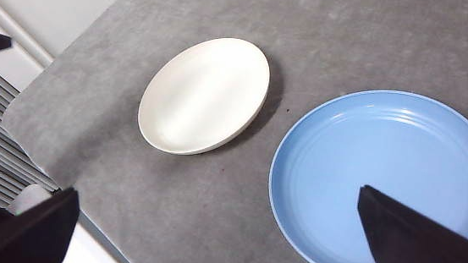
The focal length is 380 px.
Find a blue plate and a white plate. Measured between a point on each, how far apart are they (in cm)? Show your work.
Blue plate: pixel (381, 181), depth ≈ 37.1 cm
White plate: pixel (204, 94), depth ≈ 55.0 cm
Difference in the image plane ≈ 20.0 cm
Depth difference = 55.0 - 37.1 = 17.9 cm
Total distance = √(difference in the image plane² + depth difference²) = √(20.0² + 17.9²) = 26.8 cm
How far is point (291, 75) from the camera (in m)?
0.504
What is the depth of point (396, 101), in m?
0.399
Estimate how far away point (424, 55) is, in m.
0.440
